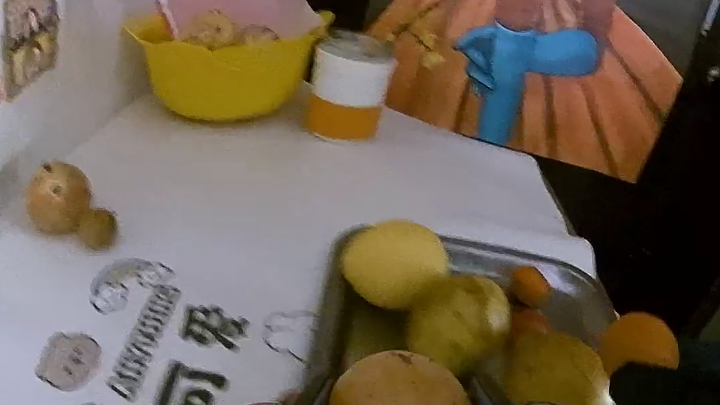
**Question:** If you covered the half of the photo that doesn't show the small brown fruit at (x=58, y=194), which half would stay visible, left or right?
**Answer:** left

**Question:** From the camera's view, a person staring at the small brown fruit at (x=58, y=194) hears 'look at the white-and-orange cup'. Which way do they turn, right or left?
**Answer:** right

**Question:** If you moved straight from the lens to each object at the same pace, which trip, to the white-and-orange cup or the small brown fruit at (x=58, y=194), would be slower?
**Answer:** the white-and-orange cup

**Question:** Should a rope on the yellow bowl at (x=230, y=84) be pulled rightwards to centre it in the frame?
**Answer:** yes

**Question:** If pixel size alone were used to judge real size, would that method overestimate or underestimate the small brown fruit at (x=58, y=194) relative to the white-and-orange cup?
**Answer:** overestimate

